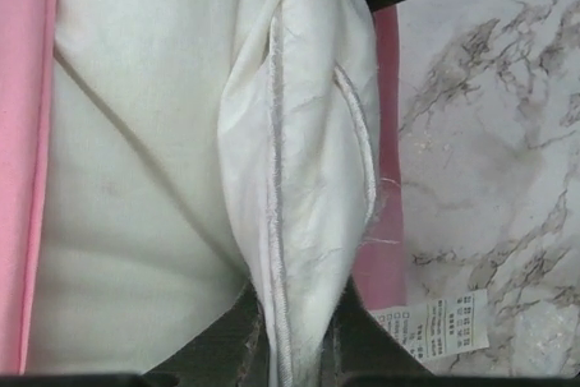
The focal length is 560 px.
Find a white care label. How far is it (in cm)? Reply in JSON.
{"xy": [440, 326], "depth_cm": 36.7}
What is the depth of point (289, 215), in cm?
10.8
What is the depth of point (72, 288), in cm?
13.7
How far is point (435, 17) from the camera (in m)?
0.44
